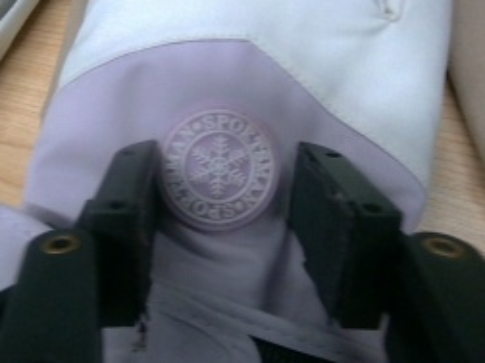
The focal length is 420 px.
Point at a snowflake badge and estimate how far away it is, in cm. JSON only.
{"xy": [218, 166], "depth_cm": 9.1}
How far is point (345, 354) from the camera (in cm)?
8.2
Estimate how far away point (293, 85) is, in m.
0.094
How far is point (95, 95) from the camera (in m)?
0.095
